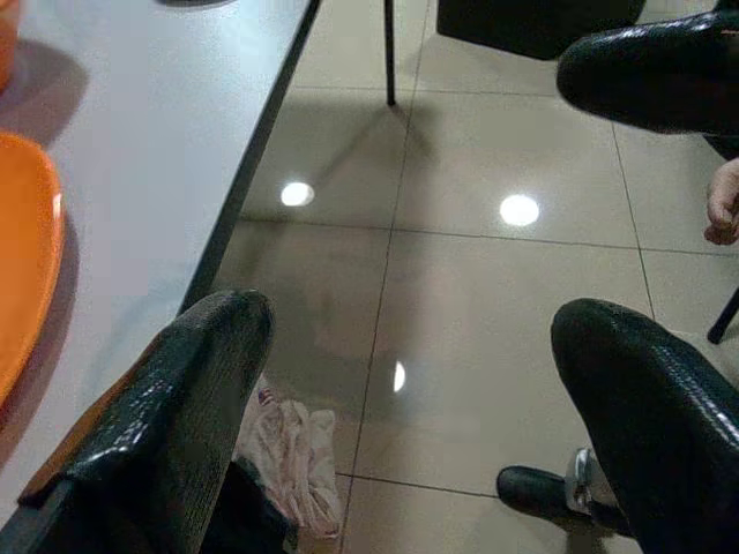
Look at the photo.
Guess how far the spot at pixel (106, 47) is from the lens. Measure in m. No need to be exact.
0.30
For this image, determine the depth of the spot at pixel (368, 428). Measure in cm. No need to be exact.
83
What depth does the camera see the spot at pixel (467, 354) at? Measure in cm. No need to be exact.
88
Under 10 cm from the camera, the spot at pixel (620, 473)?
yes
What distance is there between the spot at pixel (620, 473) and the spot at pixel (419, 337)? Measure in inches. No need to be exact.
33
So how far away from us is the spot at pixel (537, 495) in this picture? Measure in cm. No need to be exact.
71
